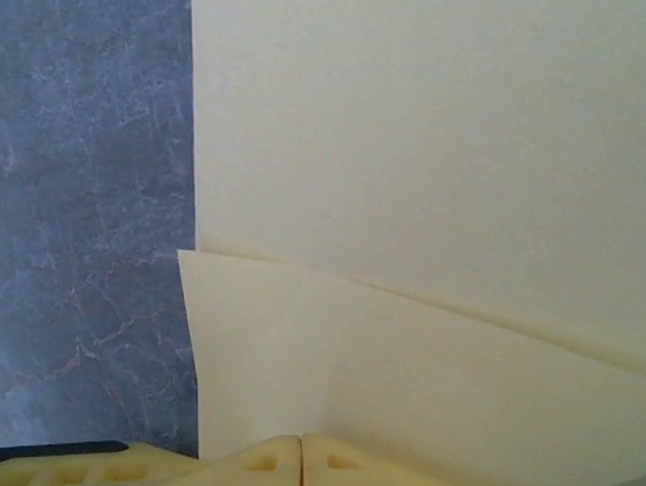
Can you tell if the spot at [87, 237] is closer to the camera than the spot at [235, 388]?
no
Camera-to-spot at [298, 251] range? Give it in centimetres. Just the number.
9.5
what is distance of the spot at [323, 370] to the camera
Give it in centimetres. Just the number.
9.3
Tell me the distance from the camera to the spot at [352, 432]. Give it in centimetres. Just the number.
9.1
